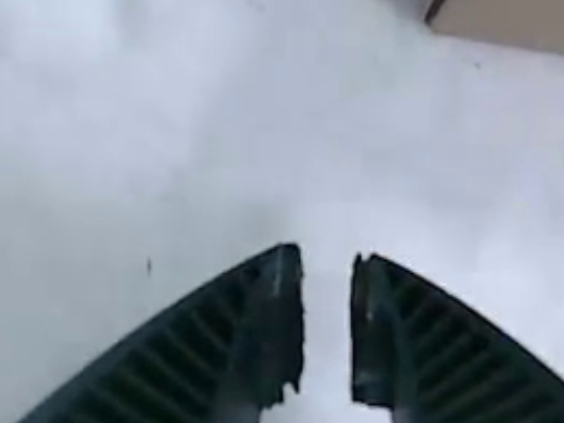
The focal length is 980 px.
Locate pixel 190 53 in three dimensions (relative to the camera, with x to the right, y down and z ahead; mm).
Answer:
(-14, -23, 146)

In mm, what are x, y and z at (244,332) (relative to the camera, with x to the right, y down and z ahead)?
(-4, 14, 118)

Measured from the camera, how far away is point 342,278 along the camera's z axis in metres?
0.15

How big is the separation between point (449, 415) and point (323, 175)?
0.174ft

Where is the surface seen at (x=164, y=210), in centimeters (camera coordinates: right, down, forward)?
(-1.7, 0.0, 14.7)

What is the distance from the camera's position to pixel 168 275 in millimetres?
148

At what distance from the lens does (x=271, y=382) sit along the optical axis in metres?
0.12

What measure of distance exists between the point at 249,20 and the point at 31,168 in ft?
0.12

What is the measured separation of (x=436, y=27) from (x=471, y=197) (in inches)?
1.05

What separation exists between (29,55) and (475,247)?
0.237ft

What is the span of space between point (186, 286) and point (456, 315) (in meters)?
0.04

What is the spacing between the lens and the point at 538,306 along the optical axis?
0.491ft

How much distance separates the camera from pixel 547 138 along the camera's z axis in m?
0.15

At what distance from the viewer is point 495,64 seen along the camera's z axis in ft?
0.49

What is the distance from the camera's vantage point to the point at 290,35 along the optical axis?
0.15 meters

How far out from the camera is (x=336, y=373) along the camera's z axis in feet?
0.48

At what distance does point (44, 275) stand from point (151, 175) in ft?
0.07

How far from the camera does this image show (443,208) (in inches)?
5.87
